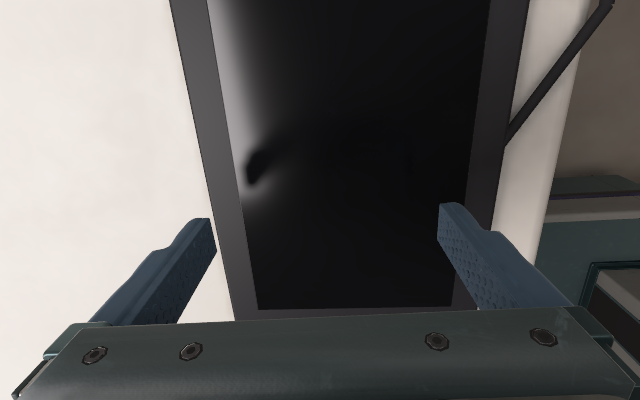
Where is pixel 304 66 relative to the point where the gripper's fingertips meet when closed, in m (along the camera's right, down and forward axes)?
(-0.010, -0.085, 0.011)

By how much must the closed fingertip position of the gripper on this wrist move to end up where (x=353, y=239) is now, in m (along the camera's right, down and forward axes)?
(0.020, 0.012, 0.052)

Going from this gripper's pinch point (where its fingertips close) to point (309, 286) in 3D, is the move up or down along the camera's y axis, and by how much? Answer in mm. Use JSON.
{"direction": "down", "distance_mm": 47}

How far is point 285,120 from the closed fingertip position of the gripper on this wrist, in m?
0.07

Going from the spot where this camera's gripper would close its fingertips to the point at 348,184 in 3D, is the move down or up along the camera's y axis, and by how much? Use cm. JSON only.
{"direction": "up", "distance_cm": 2.3}

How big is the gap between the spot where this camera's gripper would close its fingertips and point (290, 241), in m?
0.06

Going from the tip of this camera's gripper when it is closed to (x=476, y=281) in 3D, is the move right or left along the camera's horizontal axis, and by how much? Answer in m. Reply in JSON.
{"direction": "right", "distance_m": 0.054}

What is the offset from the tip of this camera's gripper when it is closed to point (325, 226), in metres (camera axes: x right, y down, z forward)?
(0.002, 0.003, 0.049)

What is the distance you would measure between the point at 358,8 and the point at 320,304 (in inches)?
7.36

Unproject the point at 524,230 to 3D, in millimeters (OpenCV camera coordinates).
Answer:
(134, 20, 216)

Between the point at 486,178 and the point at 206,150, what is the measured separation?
0.551ft

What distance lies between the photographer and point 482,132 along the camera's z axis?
18.6 centimetres

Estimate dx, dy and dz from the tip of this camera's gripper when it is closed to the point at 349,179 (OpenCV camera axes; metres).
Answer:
(0.016, -0.026, 0.036)

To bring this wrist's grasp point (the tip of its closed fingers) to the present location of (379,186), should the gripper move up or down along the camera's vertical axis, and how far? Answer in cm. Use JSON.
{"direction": "up", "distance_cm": 2.2}

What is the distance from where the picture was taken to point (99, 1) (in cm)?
17.3

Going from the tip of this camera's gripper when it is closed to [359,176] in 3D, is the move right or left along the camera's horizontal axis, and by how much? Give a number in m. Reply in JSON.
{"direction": "right", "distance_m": 0.022}

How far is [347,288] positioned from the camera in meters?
0.23

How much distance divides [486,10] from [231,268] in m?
0.21

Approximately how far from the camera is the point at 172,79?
0.19 meters

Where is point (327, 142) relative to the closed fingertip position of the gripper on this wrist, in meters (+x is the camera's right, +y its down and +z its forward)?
(0.002, -0.047, 0.027)
